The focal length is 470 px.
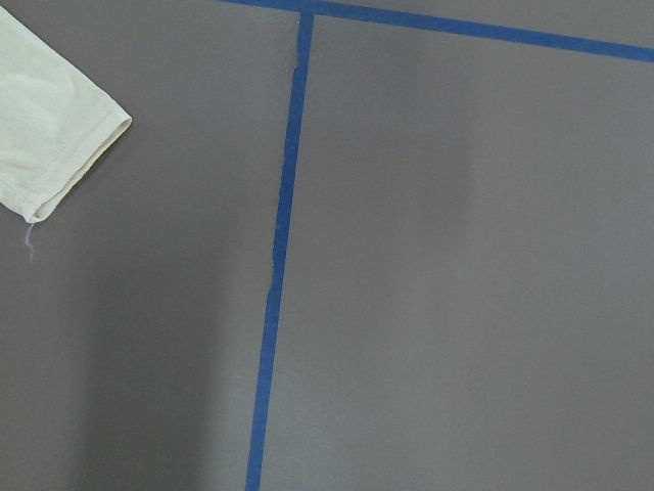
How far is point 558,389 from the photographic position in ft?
1.14

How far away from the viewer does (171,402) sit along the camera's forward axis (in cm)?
33.2

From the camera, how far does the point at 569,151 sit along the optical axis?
1.130 ft

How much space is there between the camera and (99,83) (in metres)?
0.33

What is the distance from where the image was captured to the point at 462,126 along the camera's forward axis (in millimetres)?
340

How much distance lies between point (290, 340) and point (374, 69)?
7.94 inches

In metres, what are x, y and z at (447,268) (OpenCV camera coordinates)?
(0.086, 0.018, 0.342)

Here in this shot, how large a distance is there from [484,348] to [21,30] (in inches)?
15.49

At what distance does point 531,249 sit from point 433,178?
8.9cm

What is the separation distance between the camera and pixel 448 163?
34.0 cm

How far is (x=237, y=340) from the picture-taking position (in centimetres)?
33.5

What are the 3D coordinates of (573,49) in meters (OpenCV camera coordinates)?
(0.179, -0.141, 0.343)

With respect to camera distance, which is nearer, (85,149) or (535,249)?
(85,149)

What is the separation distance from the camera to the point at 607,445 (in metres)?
0.35

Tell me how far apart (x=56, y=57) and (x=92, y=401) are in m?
0.24

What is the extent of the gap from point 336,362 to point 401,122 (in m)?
0.18

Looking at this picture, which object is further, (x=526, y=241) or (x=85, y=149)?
(x=526, y=241)

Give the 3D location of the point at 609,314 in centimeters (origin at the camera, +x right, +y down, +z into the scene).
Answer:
(20.7, 5.2, 34.8)

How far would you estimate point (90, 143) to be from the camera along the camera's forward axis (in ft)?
1.04

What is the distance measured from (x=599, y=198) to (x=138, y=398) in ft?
1.18
